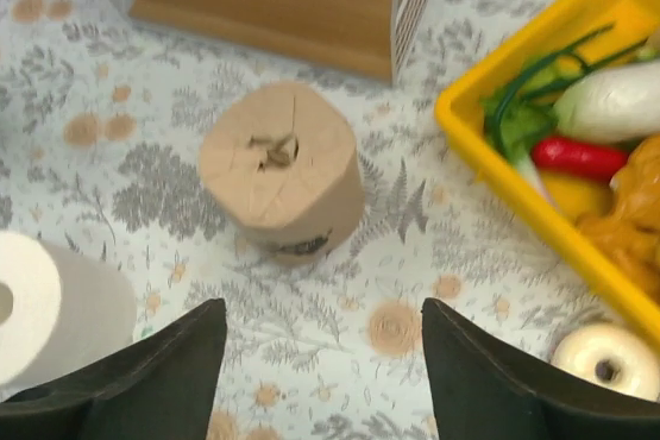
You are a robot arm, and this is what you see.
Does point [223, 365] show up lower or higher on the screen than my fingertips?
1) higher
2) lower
2)
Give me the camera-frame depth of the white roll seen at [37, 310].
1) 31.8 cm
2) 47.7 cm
1)
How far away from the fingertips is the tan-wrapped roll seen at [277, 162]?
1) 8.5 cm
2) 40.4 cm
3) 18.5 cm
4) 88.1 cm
3)
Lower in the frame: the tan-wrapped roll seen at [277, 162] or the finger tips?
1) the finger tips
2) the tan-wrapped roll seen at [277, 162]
1)
